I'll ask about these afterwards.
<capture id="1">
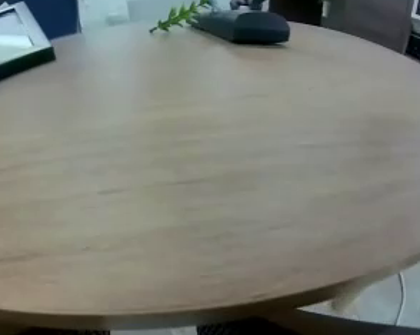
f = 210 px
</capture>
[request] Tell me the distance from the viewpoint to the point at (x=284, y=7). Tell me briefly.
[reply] Looks like 1358 mm.
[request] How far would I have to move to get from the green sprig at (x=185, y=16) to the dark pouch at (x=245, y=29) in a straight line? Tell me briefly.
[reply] Best guess: 94 mm.
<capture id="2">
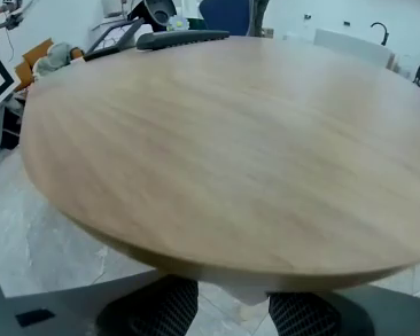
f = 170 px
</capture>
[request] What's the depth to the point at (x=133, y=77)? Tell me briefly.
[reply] Maybe 116 mm.
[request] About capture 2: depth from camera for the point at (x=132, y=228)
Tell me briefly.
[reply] About 42 mm from the camera.
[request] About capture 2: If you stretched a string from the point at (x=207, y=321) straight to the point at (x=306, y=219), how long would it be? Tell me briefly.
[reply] Around 448 mm, point to point.
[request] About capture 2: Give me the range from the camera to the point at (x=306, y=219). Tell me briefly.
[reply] I'd estimate 35 mm.
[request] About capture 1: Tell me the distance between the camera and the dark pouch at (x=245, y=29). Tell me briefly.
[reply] Estimated at 152 mm.
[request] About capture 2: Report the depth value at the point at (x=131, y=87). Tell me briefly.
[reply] It's 103 mm away.
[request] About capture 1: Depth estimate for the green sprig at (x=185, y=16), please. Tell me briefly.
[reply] Close to 206 mm.
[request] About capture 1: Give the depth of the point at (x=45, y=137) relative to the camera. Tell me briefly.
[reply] I'd say 55 mm.
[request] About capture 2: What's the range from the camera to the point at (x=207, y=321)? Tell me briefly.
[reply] Approximately 318 mm.
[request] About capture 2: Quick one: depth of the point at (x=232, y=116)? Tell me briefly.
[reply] Roughly 67 mm.
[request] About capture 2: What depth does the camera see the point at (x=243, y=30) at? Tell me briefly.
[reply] I'd say 879 mm.
